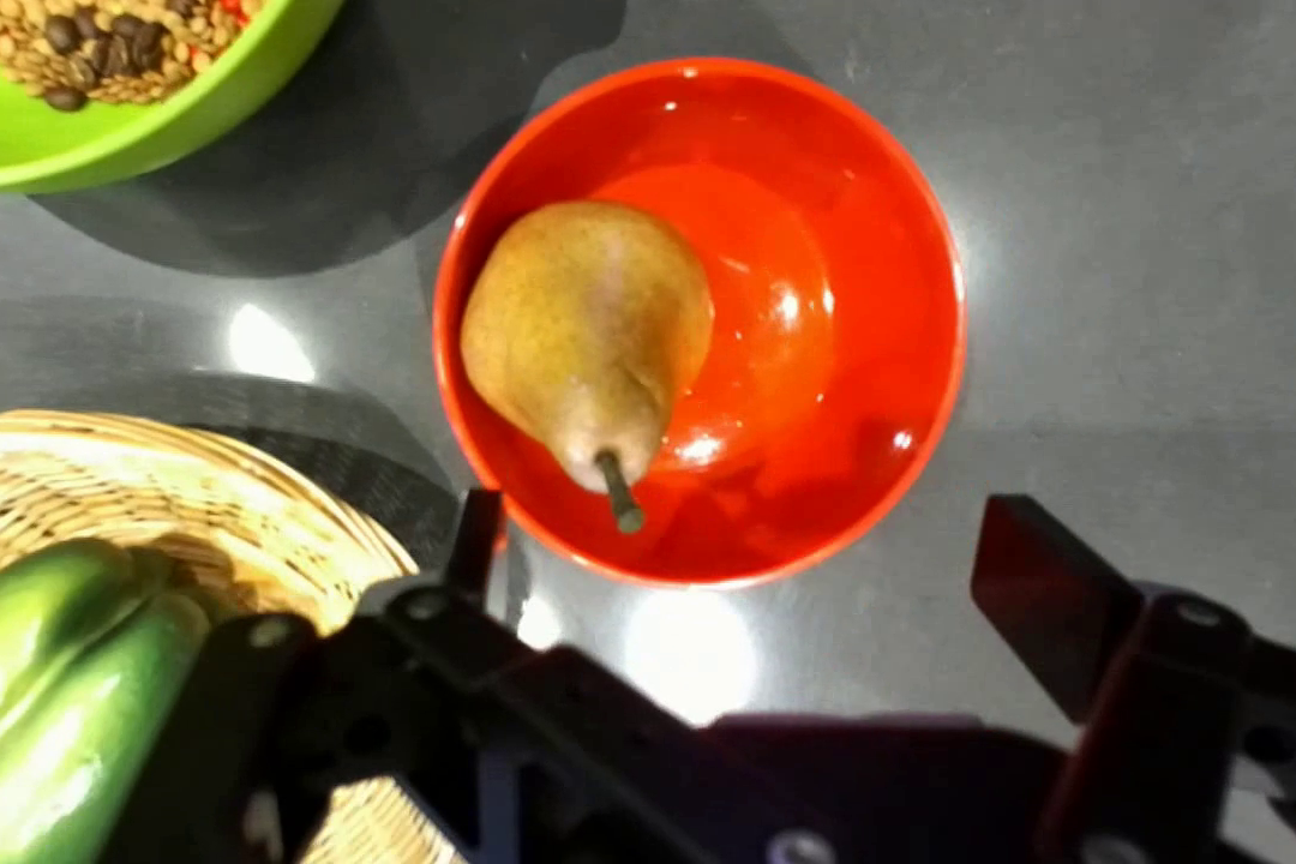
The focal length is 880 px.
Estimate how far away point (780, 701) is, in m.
0.31
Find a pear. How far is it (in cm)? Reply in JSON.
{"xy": [591, 323], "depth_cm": 19.2}
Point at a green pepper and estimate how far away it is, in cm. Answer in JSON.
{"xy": [45, 695], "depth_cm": 21.9}
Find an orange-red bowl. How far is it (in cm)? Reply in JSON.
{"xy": [847, 276], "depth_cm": 26.8}
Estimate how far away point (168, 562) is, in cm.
27.4
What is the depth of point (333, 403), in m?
0.28
